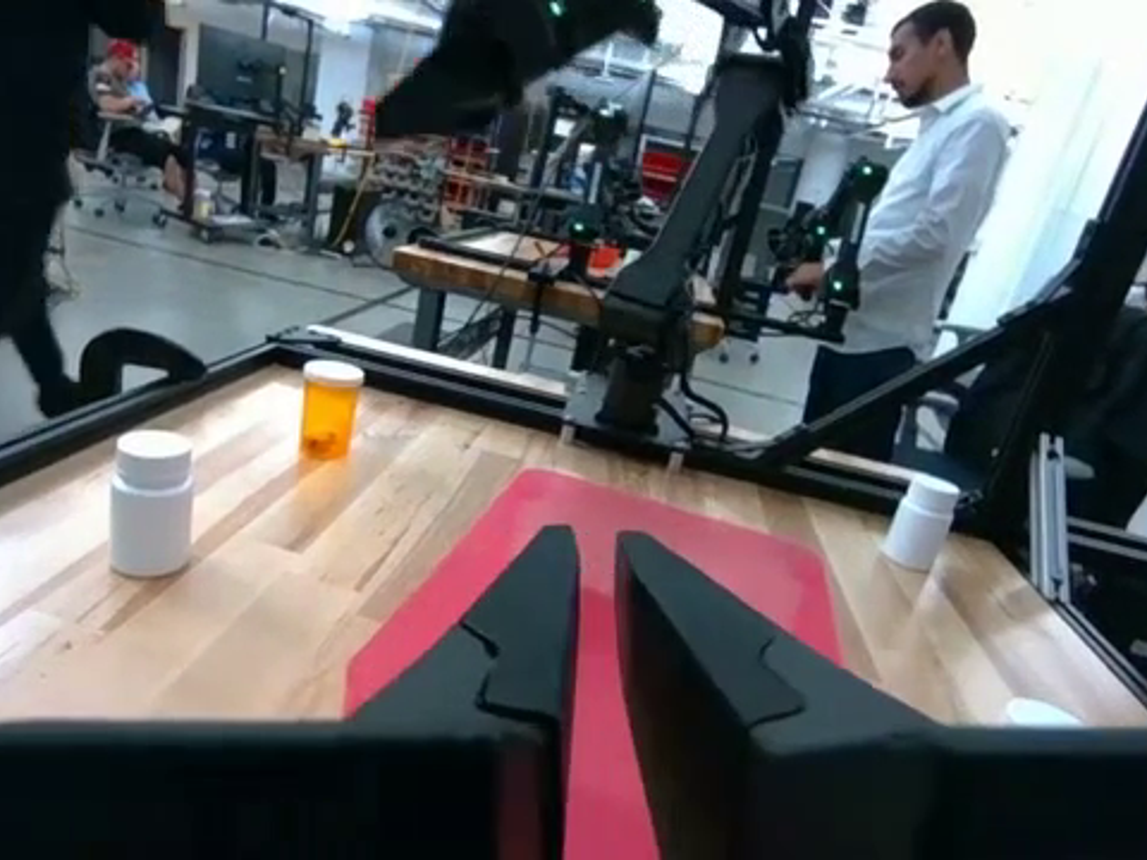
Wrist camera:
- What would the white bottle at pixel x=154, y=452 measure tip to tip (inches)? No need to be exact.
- 3 inches, roughly.
